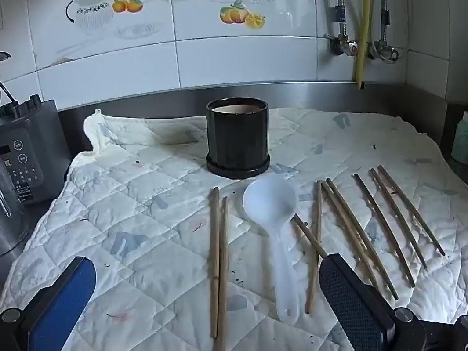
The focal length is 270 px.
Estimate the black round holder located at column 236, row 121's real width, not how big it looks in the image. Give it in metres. approximately 0.098 m
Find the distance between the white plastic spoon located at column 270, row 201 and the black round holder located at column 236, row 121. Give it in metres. approximately 0.130 m
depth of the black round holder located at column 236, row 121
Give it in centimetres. approximately 40.1 cm
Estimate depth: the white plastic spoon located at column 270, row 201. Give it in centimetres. approximately 36.7 cm
